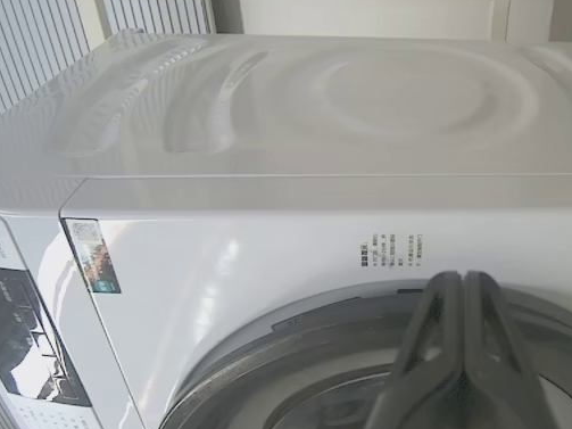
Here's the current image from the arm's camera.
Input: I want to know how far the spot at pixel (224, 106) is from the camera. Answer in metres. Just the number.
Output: 0.538
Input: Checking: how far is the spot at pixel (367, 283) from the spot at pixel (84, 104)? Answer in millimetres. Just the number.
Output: 328
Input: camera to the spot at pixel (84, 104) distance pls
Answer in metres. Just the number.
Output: 0.578
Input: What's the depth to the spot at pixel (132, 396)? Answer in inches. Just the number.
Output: 20.6
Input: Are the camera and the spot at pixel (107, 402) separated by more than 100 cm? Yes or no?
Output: No
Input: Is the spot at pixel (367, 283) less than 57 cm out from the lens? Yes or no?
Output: Yes
